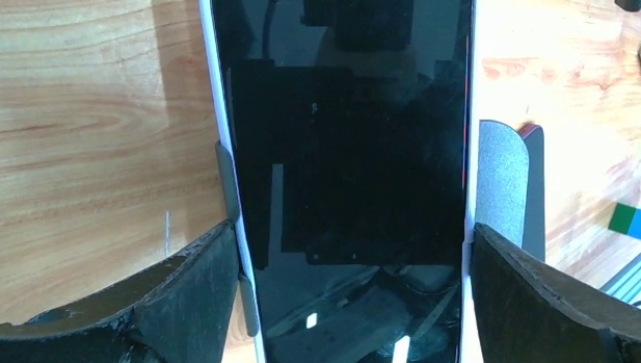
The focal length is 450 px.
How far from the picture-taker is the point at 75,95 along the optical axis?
0.414 ft

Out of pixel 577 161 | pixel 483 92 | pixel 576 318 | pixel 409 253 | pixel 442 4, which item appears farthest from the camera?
pixel 577 161

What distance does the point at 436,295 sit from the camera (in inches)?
5.69

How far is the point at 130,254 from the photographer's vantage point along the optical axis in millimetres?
149

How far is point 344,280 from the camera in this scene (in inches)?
5.72

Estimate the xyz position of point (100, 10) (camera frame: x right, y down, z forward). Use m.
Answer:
(-0.058, -0.045, 0.124)

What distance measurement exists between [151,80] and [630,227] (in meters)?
0.51

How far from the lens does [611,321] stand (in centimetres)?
7.0

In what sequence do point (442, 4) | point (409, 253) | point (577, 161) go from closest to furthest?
point (442, 4) < point (409, 253) < point (577, 161)

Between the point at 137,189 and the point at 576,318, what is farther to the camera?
the point at 137,189

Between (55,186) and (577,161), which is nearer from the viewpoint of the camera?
(55,186)

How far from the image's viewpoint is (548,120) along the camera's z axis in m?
0.30

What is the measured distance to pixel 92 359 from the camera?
6.4 cm

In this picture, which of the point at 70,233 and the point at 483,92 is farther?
the point at 483,92

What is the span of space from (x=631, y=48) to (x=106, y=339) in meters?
0.45

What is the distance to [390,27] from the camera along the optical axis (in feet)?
0.40

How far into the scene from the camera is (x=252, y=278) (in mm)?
148

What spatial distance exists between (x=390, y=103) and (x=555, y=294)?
0.218 feet

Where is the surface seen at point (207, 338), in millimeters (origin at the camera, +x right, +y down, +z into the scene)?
(-27, 38, 110)

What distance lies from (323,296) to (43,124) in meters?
0.09

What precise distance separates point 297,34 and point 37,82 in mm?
68

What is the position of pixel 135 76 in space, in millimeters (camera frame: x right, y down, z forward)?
(-53, -30, 134)

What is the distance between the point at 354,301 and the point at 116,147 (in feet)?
0.28
